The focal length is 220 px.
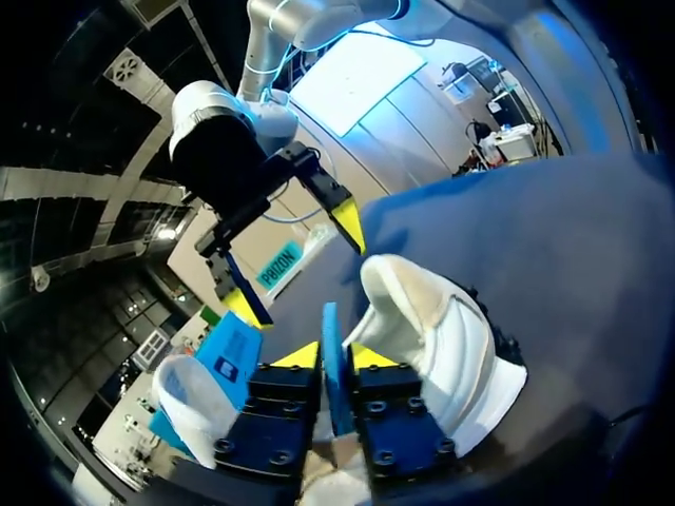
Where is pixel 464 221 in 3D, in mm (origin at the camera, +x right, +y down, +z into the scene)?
(187, -53, 281)

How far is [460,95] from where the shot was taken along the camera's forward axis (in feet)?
5.974

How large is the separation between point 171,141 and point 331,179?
0.436ft

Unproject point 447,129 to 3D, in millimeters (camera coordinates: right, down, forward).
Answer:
(1326, -1530, 2070)

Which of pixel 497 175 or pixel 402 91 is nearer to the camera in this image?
pixel 497 175

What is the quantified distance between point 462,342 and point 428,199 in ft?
1.411

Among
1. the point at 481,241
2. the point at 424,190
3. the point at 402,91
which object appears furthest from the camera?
the point at 402,91

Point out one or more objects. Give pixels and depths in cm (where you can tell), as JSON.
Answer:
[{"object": "blue insole", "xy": [332, 348]}, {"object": "white shoe", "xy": [443, 328], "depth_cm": 7.7}]

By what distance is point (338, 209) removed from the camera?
0.508ft

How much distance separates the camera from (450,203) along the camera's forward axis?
0.350m

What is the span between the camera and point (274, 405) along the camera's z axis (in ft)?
0.212

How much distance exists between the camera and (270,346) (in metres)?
0.538

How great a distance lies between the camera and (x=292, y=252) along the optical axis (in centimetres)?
175.1

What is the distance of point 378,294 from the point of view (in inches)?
4.50

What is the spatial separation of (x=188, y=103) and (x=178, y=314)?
868.1cm

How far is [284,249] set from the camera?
5.710 ft

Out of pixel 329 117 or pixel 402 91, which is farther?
pixel 402 91

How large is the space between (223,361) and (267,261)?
193.4 centimetres
